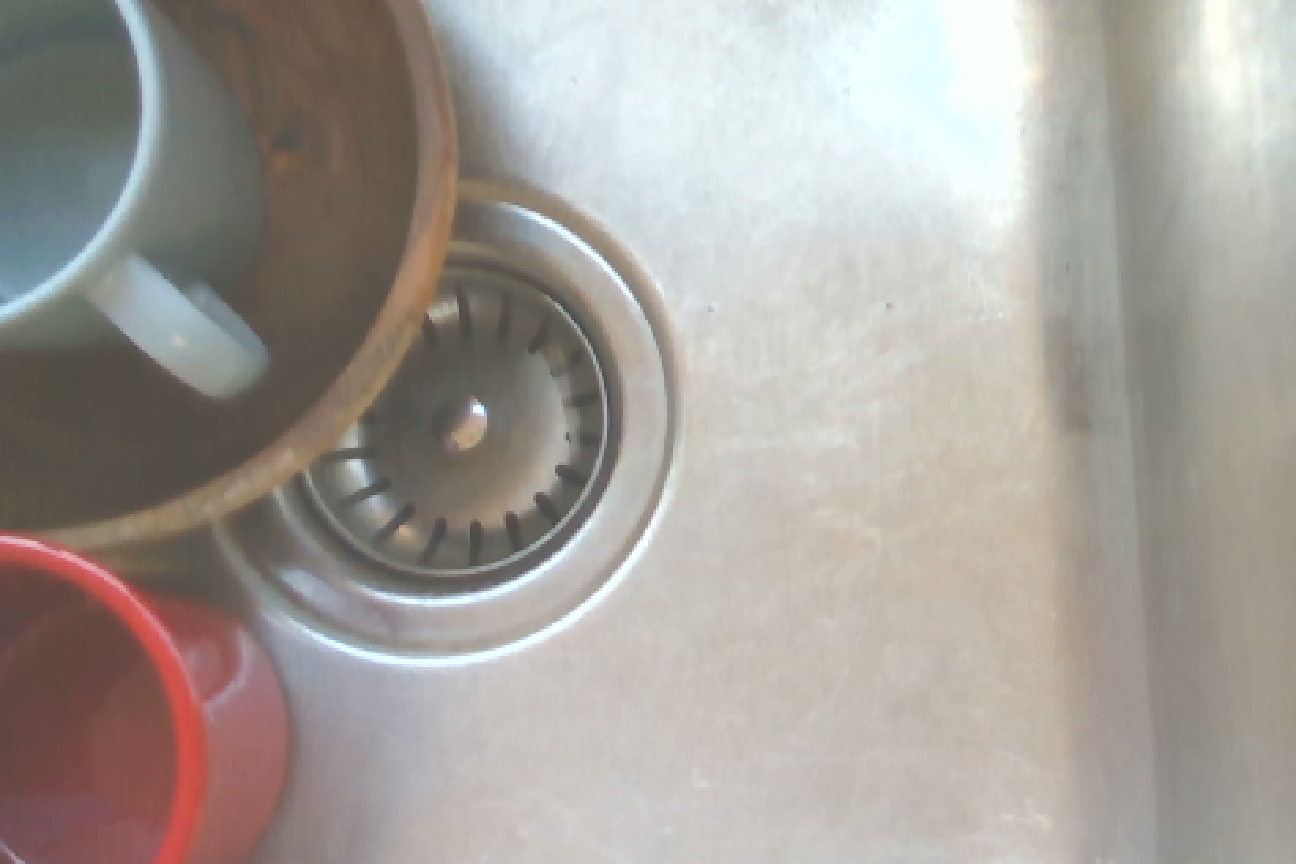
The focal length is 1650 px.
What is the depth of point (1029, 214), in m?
0.421
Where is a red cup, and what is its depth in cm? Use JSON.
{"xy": [132, 712], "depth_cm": 38.6}
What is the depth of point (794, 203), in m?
0.420
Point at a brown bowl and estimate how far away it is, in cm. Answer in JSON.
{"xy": [291, 42], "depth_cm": 39.7}
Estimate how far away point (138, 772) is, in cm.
38.5
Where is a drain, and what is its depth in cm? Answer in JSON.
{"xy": [474, 463], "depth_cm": 41.6}
